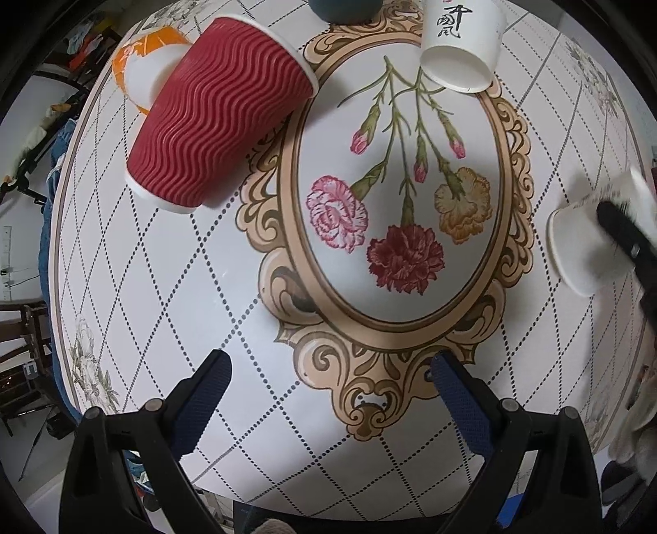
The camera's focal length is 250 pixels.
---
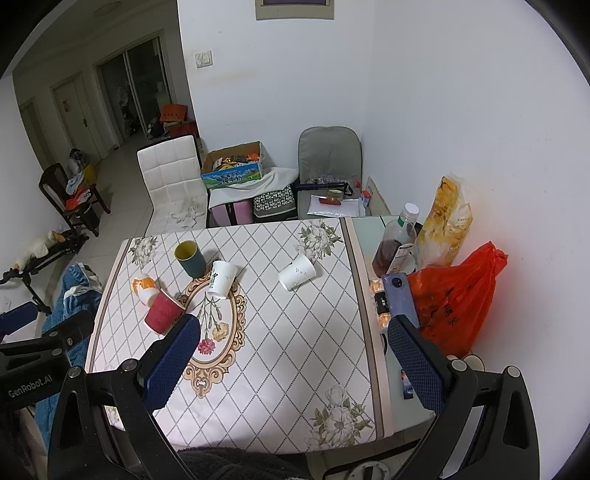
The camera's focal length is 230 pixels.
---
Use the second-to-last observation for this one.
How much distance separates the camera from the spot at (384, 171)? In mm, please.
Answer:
164 millimetres.
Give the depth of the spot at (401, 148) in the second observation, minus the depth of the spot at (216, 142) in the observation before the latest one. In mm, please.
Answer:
613 millimetres.
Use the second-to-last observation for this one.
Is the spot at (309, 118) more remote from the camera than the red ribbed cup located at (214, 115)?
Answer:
Yes.
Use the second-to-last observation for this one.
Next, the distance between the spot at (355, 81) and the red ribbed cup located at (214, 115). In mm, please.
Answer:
123 millimetres.
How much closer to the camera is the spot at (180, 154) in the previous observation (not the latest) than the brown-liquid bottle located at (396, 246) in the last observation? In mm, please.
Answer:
374 millimetres.
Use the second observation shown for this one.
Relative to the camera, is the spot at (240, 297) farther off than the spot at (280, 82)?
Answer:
No.
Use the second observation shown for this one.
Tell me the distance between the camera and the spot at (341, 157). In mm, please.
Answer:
1101 millimetres.
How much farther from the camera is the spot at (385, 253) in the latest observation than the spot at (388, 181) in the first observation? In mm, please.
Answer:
356 millimetres.
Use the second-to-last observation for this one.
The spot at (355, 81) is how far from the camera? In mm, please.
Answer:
158 millimetres.
